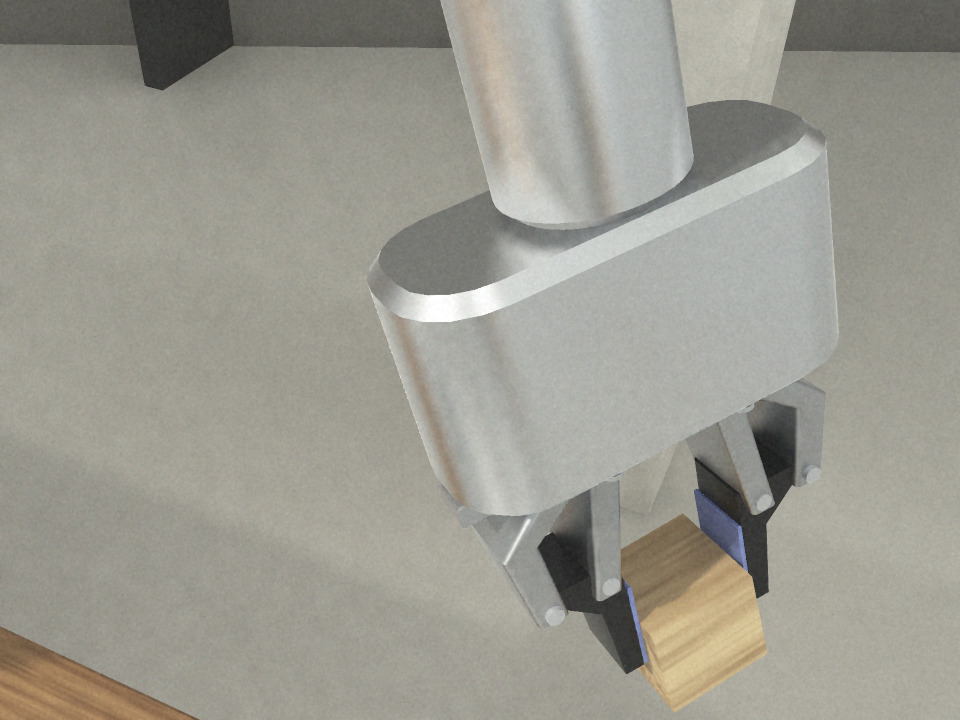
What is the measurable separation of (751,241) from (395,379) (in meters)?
1.574

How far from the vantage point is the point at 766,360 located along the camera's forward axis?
21.5cm

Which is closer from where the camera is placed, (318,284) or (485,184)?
(318,284)

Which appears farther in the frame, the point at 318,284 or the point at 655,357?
the point at 318,284

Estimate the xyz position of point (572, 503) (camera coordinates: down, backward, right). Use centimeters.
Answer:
(3.3, -23.5, 2.1)

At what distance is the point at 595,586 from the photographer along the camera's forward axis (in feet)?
0.780

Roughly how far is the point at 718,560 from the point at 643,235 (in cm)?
10.9

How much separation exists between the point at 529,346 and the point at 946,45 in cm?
314.5

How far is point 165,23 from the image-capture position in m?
2.473

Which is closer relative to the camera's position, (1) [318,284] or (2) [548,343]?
(2) [548,343]

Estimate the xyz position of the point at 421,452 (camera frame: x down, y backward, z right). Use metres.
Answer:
(0.148, -1.630, -0.093)

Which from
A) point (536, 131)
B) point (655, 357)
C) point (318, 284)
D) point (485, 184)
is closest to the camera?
point (536, 131)

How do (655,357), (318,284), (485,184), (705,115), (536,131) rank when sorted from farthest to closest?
(485,184)
(318,284)
(705,115)
(655,357)
(536,131)

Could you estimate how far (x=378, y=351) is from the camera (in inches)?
71.43

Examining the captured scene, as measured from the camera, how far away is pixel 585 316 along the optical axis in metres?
0.190

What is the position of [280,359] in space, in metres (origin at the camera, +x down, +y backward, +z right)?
(-0.001, -1.787, -0.349)

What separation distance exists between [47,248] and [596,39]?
2045 mm

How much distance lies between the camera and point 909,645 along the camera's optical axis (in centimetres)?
139.0

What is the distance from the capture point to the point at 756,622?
0.263 m

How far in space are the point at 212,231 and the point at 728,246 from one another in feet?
6.523

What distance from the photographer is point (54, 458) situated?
1.588 m

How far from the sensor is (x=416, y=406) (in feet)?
0.685

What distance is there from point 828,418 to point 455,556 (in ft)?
2.296
